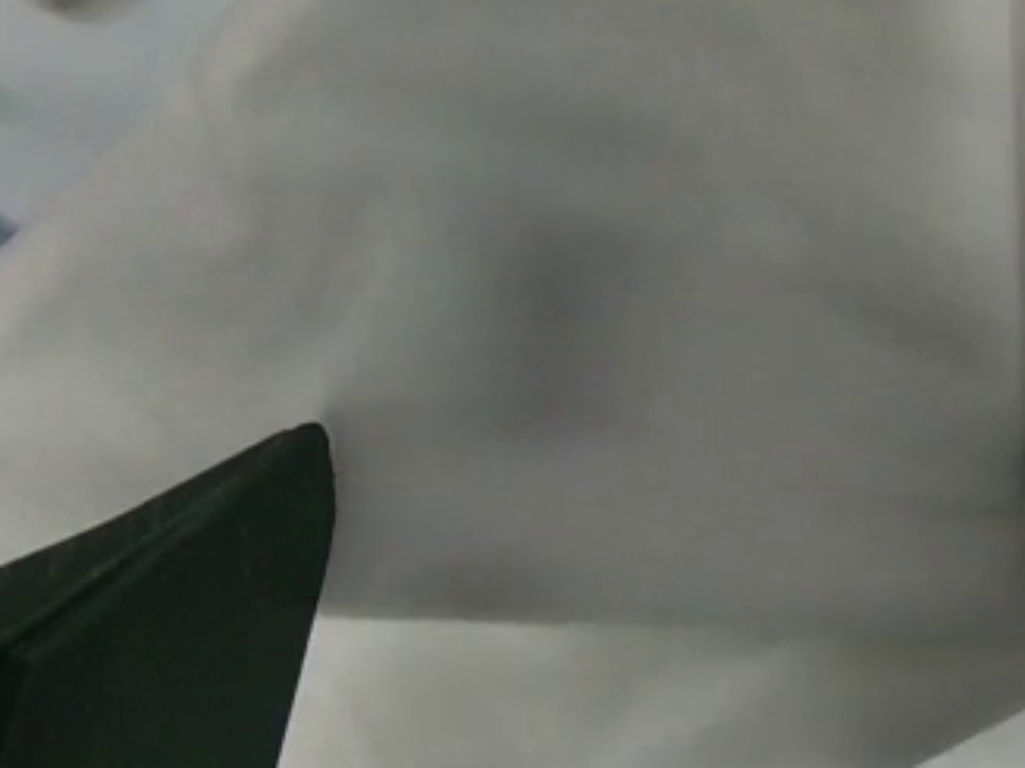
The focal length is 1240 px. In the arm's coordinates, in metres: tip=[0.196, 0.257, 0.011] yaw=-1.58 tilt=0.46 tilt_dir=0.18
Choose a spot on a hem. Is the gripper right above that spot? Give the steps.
Hem: pixel (688, 615)
Where the gripper would land: (684, 460)
Error right in the picture ≈ 0.000 m
Error up in the picture ≈ -0.024 m
Picture right, in the arm's axes = (cos(yaw), sin(yaw)) = (cos(-1.58), sin(-1.58)) = (-0.009, -1.000)
Picture up, in the arm's axes = (-sin(yaw), cos(yaw)) = (1.000, -0.009)
Move = error right * picture right + error up * picture up = 0.000 * (-0.009, -1.000) + (-0.024) * (1.000, -0.009) = (-0.024, 0.000) m
New position = tip + move = (0.196, 0.257) + (-0.024, 0.000) = (0.172, 0.257) m
Length of the move = sqrt((-0.024)^2 + 0.000^2) = 0.024 m
Lined up (within 0.02 m)? 0.024 >= 0.02, so no
